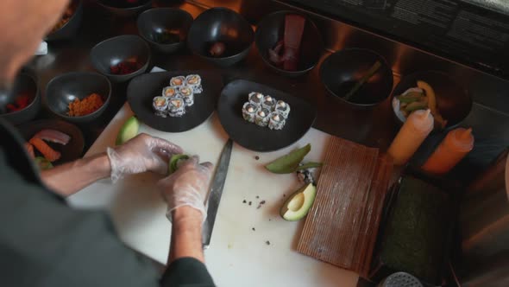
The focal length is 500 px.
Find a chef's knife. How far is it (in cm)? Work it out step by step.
Pixel: (216, 193)
Edges: (204, 248), (229, 139)
Size in pixels = √((229 - 204)² + (248 - 139)²) = 112 px
Real size ≈ 21.4 cm
Distance from the camera = focal length × real size / size in pixels = 500 × 21.4 / 112 = 95.5 cm
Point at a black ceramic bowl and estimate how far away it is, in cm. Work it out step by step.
Pixel: (443, 95)
Edges: (403, 77), (470, 110)
Size in pixels = √((470 - 403)² + (110 - 77)²) = 75 px
Real size ≈ 15.3 cm
Distance from the camera = focal length × real size / size in pixels = 500 × 15.3 / 75 = 102.0 cm
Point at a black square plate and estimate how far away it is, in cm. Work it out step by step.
Pixel: (259, 132)
Edges: (217, 107), (309, 128)
Size in pixels = √((309 - 217)² + (128 - 107)²) = 94 px
Real size ≈ 19.6 cm
Distance from the camera = focal length × real size / size in pixels = 500 × 19.6 / 94 = 104.3 cm
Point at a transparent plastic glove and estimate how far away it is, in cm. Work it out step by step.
Pixel: (141, 156)
Edges: (109, 163), (180, 148)
Size in pixels = √((180 - 109)² + (163 - 148)²) = 73 px
Real size ≈ 13.7 cm
Distance from the camera = focal length × real size / size in pixels = 500 × 13.7 / 73 = 93.8 cm
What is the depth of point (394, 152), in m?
0.985
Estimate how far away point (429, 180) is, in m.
0.916
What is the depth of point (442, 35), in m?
0.986
